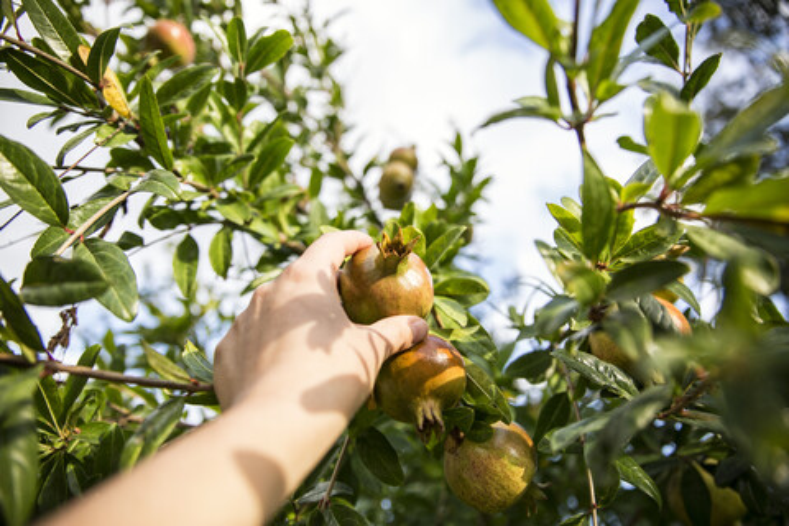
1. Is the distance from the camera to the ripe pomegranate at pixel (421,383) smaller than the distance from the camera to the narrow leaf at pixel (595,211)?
no
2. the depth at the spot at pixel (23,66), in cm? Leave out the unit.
53
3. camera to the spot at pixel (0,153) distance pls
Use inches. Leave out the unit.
17
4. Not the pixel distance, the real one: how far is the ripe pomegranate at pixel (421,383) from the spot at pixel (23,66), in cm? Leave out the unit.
39
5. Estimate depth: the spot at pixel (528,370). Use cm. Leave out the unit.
64
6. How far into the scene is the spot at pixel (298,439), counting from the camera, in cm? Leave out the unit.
36
